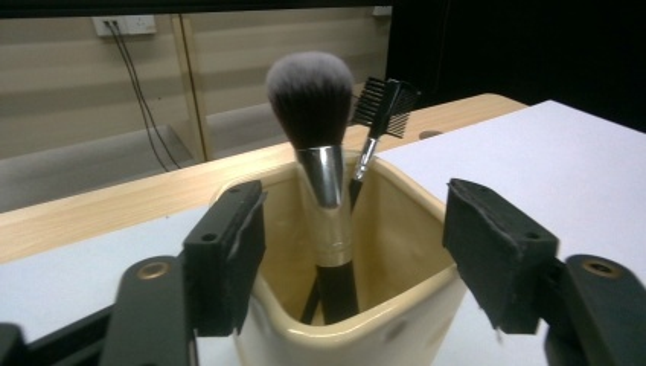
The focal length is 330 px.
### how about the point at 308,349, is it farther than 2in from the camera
Yes

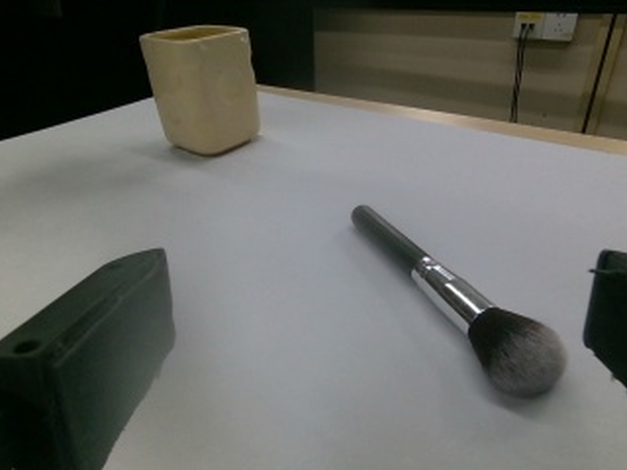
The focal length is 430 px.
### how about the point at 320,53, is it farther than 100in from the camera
No

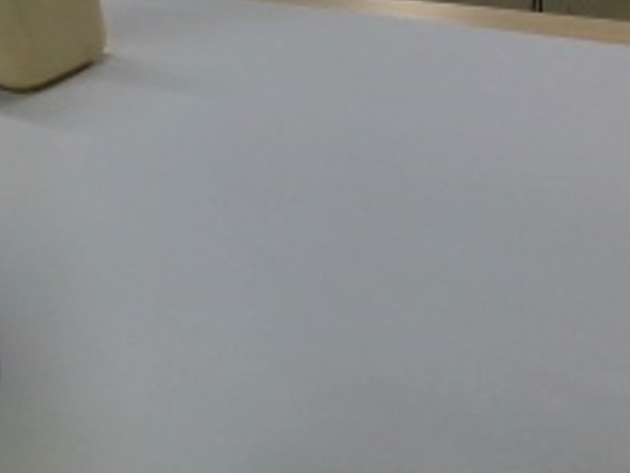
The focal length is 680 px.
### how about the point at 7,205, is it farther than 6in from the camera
Yes

